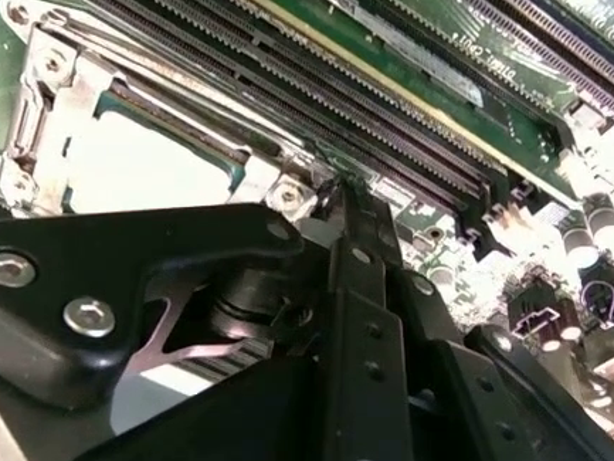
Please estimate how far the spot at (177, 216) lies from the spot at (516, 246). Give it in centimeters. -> 8.8 cm
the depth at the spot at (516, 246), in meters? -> 0.145 m
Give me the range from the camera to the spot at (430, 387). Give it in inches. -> 3.8 in
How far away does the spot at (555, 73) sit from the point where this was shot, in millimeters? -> 133 mm
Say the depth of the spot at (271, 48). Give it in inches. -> 5.4 in
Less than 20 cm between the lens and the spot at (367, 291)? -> Yes
